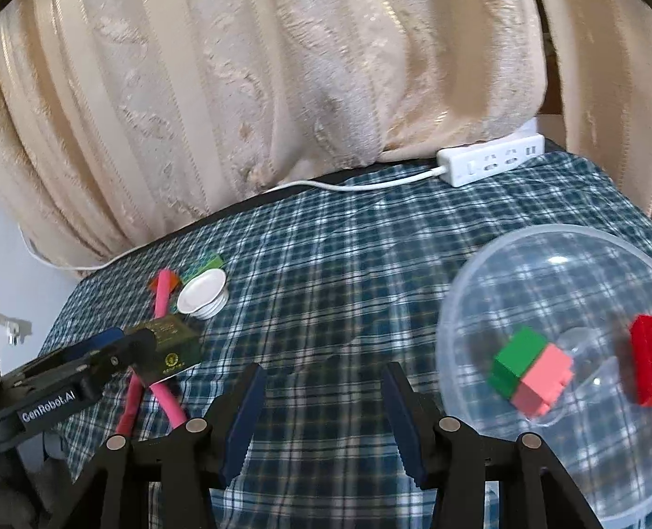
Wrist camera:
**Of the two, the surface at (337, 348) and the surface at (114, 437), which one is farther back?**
surface at (337, 348)

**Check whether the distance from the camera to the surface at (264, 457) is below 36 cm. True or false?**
true

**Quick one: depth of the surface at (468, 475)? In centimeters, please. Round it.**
5

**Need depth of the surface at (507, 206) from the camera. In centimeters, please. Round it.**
27

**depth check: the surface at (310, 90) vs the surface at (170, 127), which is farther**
surface at (170, 127)

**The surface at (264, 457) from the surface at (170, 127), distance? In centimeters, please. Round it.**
49

